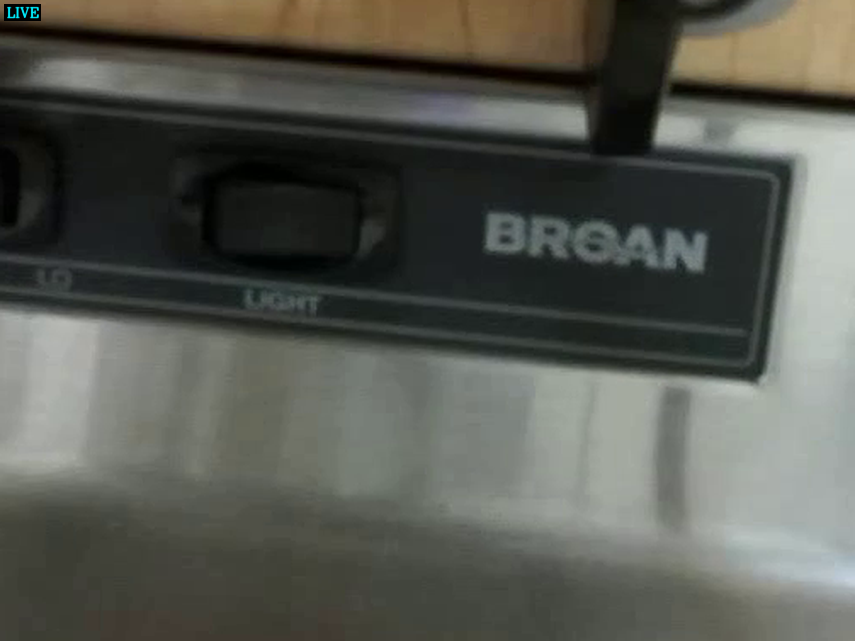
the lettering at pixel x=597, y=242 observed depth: 16.5cm
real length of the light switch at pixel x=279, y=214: 2.1cm
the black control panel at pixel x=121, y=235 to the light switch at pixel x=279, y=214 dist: 2.3cm
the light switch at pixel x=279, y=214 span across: 1.3cm
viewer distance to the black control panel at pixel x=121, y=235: 17.0cm
